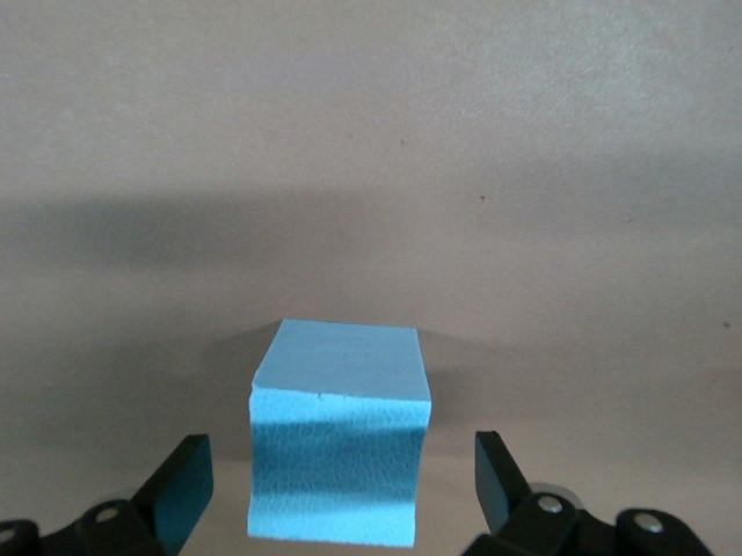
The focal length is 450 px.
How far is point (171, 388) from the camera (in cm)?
21.0
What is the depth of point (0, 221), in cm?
18.8
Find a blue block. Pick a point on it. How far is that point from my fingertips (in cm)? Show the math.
Where the fingertips would meet: pixel (344, 443), depth ≈ 16.4 cm
Blue block: pixel (341, 394), depth ≈ 13.3 cm
Ahead = object depth - fingertip depth = 13.3 - 16.4 = -3.1 cm
Right of the fingertips ≈ 0.1 cm
Down from the fingertips ≈ -2.6 cm
Total distance = √(ahead² + right² + down²) = √((-3.1)² + 0.1² + (-2.6)²) = 4.0 cm
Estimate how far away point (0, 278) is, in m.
0.195
